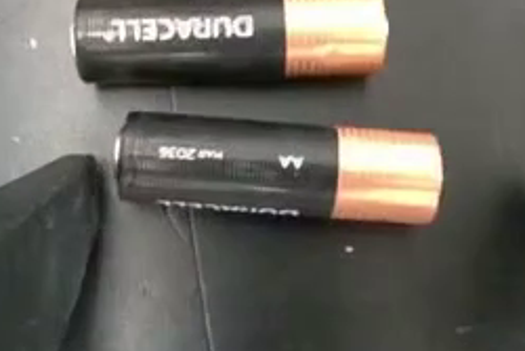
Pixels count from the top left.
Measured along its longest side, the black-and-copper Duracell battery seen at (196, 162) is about 52 millimetres.
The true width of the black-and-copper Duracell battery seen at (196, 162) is 15 millimetres.
